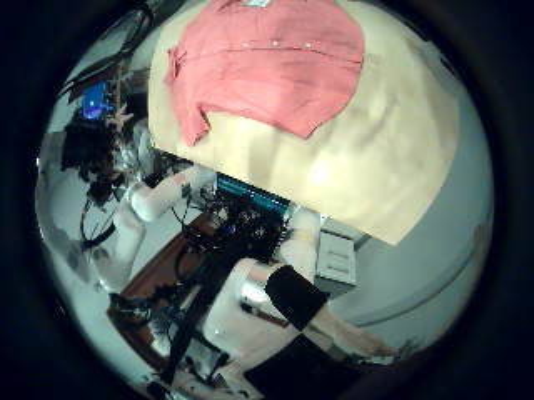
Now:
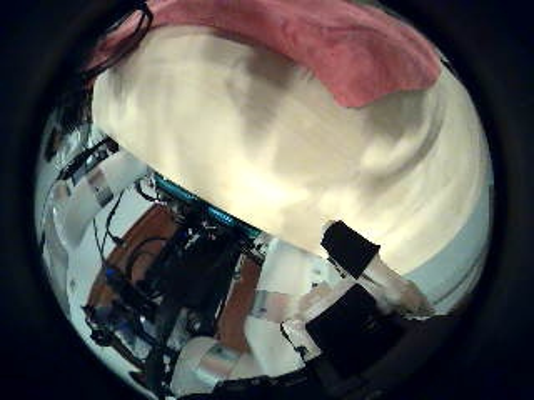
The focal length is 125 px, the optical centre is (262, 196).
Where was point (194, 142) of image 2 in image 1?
[254, 157]
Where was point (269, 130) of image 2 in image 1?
[284, 149]
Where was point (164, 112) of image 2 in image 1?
[238, 144]
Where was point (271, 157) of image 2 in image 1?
[286, 159]
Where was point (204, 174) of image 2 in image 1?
[258, 171]
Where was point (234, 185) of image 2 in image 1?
[272, 174]
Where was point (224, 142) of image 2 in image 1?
[268, 156]
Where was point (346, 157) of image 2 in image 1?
[313, 153]
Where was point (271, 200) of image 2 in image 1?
[289, 178]
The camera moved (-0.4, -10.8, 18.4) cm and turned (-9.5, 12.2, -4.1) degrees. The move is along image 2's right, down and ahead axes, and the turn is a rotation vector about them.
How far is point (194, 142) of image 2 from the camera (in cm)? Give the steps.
Same point in image 1: (254, 157)
Lens distortion: too large to triangulate
Estimated depth ≈ 12.9 cm
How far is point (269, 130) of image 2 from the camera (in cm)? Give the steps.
Same point in image 1: (284, 149)
Lens distortion: small
Corrected for the turn = (284, 149) rotated by (9.5, -12.2, 4.1) degrees = (262, 126)
Disparity in x = 262 - 269 = -7 px, too small to triangulate
Estimated depth ≈ 10.2 cm
